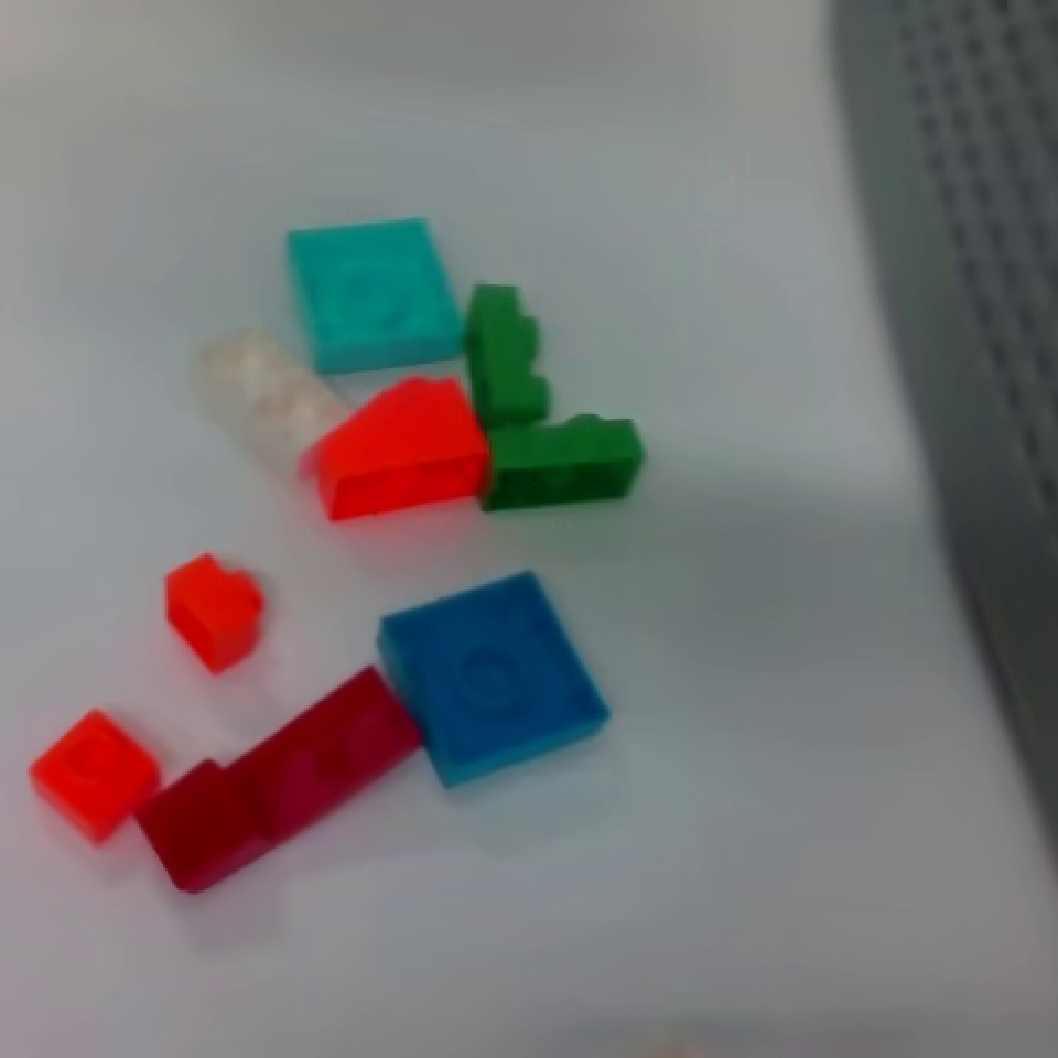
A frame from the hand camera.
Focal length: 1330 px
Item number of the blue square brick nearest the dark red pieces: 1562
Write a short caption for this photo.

Colourful toy building bricks scattered on a pale surface.

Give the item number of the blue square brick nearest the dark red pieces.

The item number of that blue square brick is 1562.

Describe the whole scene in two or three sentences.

Several plastic toy building bricks in red, dark red, green, blue and teal lie on a smooth pale surface, along with a whitish translucent piece. A dark grey object with a pattern of small holes or bumps runs along the right side. The picture is somewhat blurry.

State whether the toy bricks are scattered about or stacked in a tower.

Scattered about

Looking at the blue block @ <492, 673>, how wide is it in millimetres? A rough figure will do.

Approx. 33 mm

